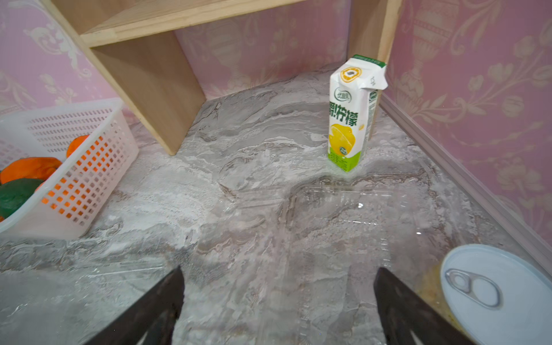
Operator question: is the white basket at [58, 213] on the right of the gripper? (yes/no) no
What's the approach-axis offset to the white basket from the fingertips? In mm, please. Just the number. 156
